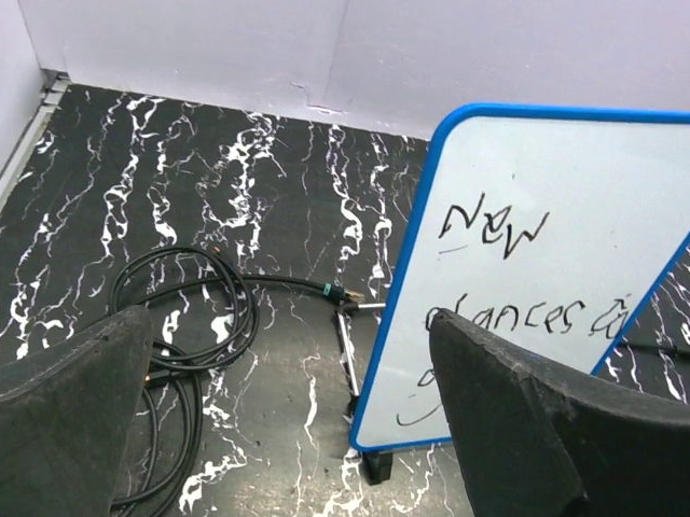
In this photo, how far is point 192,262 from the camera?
48.7 cm

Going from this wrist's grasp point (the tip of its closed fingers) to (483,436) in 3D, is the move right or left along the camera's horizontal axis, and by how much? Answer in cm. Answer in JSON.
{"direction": "right", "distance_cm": 5.0}

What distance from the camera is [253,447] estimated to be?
39.5 cm

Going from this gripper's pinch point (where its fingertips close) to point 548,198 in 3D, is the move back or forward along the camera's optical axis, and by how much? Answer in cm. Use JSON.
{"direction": "forward", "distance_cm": 12.7}

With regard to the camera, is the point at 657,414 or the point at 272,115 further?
the point at 272,115

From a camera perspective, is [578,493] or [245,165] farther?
[245,165]

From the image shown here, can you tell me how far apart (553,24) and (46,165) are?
2.099 ft

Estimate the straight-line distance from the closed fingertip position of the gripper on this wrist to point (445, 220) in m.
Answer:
0.144

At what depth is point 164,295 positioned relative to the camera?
0.456 meters

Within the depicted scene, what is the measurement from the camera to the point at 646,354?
0.567m

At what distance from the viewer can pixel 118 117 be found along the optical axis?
1.919ft

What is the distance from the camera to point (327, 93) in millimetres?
666

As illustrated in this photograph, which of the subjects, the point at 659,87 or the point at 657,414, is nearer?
the point at 657,414

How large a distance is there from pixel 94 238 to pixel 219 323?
0.552 ft

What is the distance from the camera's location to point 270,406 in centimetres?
42.0

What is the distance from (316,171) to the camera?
61.4 cm

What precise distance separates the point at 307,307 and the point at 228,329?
87mm

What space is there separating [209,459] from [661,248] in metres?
0.373

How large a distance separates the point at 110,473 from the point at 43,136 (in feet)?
1.864

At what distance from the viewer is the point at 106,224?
0.486m

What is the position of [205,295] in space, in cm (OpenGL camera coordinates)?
(-14.4, -3.8, -46.7)

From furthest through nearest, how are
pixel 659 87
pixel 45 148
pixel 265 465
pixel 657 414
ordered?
pixel 659 87 → pixel 45 148 → pixel 265 465 → pixel 657 414

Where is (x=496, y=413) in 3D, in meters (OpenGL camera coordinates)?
(0.033, -0.034, -0.105)

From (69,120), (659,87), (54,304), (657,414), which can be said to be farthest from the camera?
(659,87)

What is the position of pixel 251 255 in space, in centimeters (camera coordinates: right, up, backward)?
(-10.5, 0.3, -51.2)

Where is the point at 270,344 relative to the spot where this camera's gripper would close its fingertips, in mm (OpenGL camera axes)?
(-57, -66, -307)

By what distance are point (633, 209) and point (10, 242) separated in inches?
21.22
